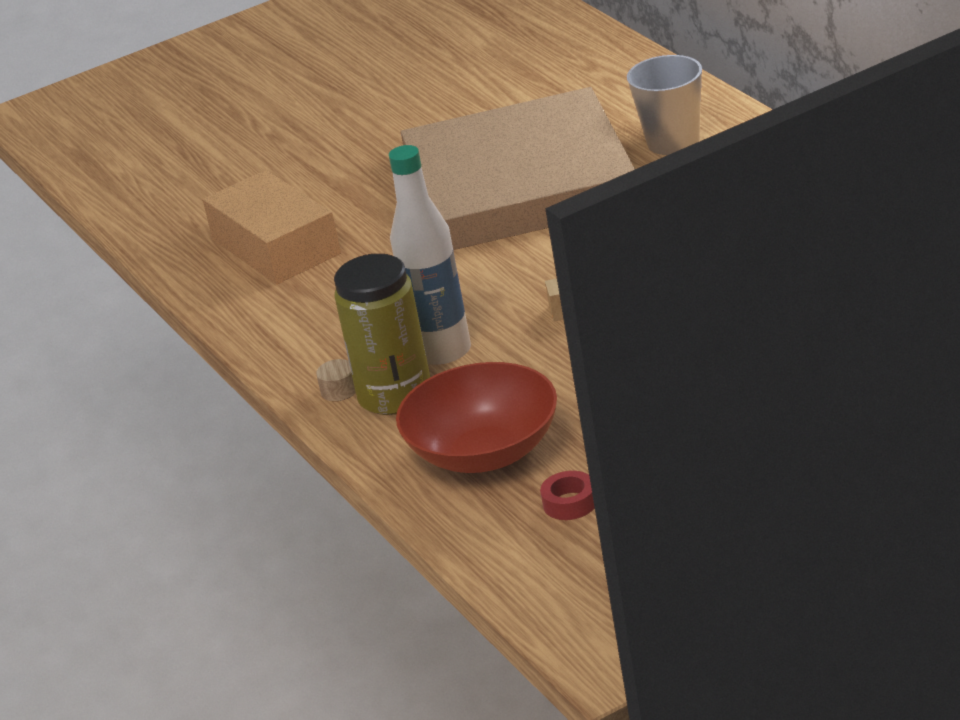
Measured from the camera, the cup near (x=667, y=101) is 2.84 m away.
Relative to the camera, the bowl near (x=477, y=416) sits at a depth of 2.50 m.
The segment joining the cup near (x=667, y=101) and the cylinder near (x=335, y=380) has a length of 0.55 m.
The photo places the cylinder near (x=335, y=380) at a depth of 2.56 m.
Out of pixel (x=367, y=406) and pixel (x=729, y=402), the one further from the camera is pixel (x=367, y=406).
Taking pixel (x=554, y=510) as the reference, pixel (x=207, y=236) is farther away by 0.55 m.
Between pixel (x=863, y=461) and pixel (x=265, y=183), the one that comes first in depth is pixel (x=863, y=461).
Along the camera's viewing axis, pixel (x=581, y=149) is 2.85 m out.
